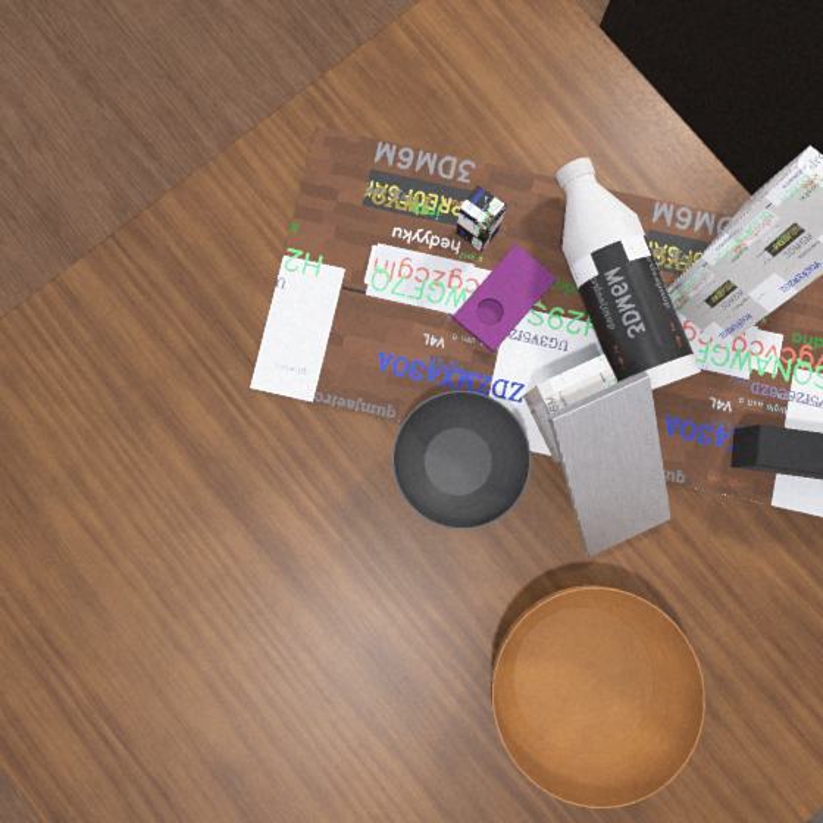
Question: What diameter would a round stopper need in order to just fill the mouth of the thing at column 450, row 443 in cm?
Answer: Approx. 10.6 centimetres.

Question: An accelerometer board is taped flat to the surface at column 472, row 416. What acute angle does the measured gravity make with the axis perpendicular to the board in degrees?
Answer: Approx. 44 deg.

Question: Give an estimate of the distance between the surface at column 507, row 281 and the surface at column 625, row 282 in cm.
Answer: Approx. 10.2 centimetres.

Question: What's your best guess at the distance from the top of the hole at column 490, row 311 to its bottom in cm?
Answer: Approx. 0.7 centimetres.

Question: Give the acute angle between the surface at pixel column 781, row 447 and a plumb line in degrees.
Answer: Approx. 90 deg.

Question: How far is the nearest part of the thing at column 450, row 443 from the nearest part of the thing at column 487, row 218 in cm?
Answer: Approx. 13.0 centimetres.

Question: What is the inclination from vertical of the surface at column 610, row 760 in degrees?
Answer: Approx. 45 deg.

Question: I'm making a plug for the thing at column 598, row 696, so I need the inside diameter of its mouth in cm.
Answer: Approx. 15.7 centimetres.

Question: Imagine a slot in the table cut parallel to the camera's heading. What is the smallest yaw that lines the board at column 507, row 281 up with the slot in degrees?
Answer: Approx. 41 deg.

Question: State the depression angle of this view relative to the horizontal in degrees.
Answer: Approx. 84 deg.

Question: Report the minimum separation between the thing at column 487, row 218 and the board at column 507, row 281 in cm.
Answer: Approx. 1.8 centimetres.

